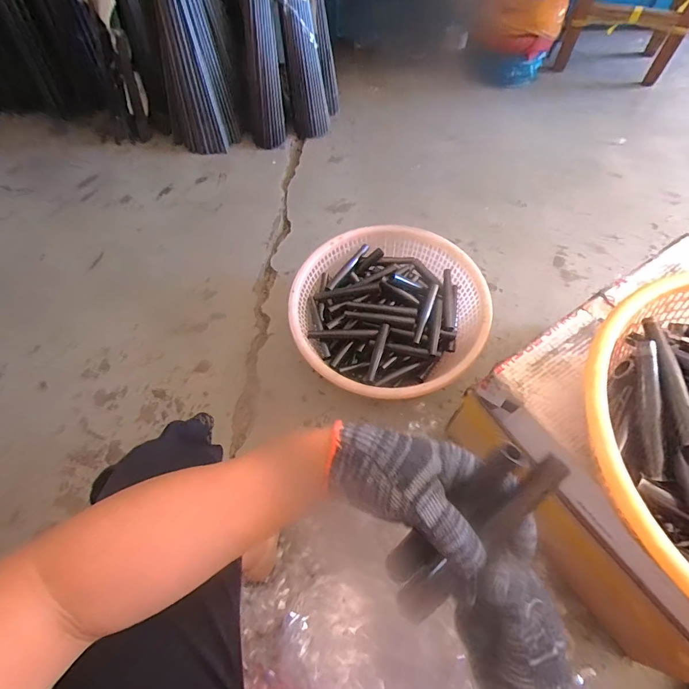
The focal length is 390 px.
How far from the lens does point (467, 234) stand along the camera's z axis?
1036mm

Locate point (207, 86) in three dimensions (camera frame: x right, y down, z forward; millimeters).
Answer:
(-385, -724, 1104)

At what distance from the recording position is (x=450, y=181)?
3.683 ft

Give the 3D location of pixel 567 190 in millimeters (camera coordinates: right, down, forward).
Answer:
(625, -432, 1101)

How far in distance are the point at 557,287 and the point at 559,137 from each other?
1.966ft

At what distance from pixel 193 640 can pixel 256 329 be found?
65.9cm

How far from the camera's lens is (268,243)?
104.5cm

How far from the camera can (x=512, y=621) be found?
304 mm

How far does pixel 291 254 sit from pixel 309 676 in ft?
2.760

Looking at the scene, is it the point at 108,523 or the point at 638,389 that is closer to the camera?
the point at 108,523

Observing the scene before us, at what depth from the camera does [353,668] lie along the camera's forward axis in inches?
19.19

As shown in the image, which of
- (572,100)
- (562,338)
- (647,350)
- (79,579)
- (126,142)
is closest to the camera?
(79,579)

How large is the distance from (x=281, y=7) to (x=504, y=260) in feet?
2.908

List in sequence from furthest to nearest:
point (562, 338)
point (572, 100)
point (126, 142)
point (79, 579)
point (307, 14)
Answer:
point (572, 100) → point (126, 142) → point (307, 14) → point (562, 338) → point (79, 579)

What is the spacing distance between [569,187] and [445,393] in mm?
733

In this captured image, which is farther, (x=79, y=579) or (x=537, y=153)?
(x=537, y=153)

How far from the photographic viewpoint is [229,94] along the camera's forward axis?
1135 mm

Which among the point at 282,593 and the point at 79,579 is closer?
the point at 79,579

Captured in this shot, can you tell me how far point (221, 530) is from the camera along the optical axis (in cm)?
25.5

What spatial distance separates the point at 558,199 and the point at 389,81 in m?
0.752

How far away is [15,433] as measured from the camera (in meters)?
1.001

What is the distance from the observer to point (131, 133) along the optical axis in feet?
3.918

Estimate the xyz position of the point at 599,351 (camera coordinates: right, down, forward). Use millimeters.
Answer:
(275, 7, 424)
